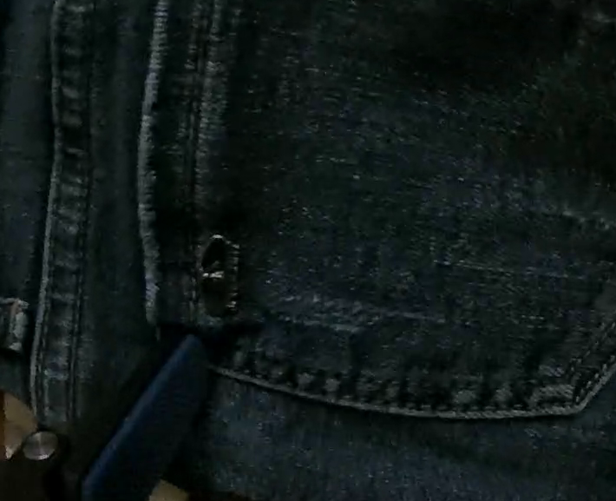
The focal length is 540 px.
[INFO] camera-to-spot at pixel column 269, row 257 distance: 4 inches
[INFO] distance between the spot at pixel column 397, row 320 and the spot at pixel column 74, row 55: 4 inches
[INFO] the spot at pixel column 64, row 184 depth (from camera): 4 inches
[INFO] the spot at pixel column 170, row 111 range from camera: 4 inches
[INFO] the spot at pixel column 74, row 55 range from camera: 4 inches
